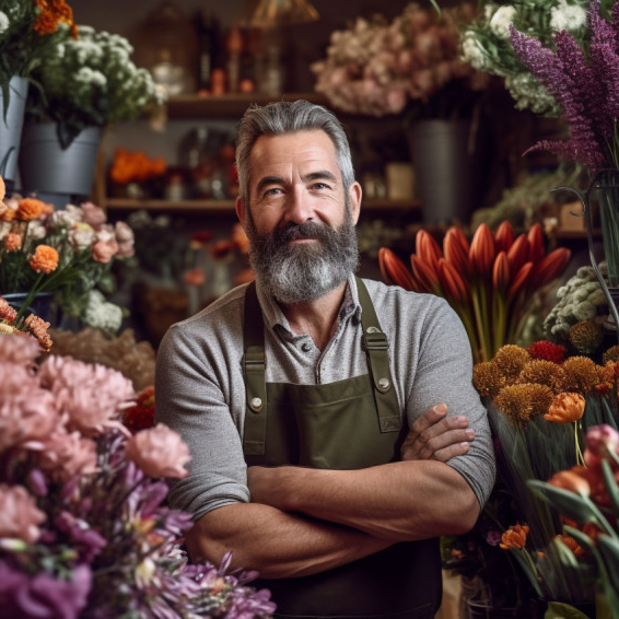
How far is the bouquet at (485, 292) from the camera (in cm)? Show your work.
Edges: (379, 249), (495, 352)
Real span ≈ 32.2 cm
Apparent span = √((495 - 379)² + (352 - 249)²) = 155 px
Focal length ≈ 950 px
Depth = focal length · real span / apparent span = 950 · 32.2 / 155 = 197.4 cm
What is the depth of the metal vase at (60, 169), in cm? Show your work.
Edges: (56, 123), (56, 206)
Real span ≈ 22.5 cm
Apparent span = 206 - 123 = 83 px
Depth = focal length · real span / apparent span = 950 · 22.5 / 83 = 257.5 cm
